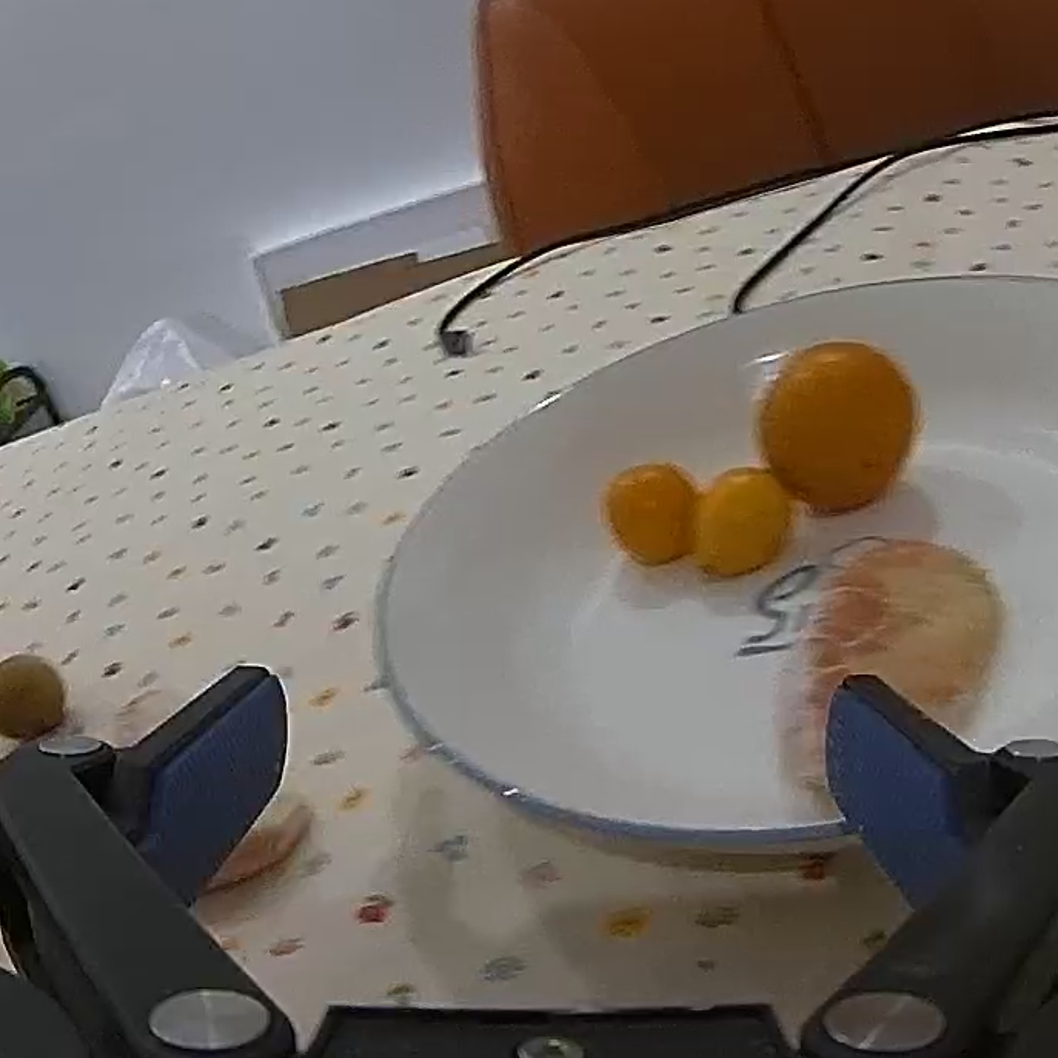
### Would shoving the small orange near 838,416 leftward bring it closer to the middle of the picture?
yes

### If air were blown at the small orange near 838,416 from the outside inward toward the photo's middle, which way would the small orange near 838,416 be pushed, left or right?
left

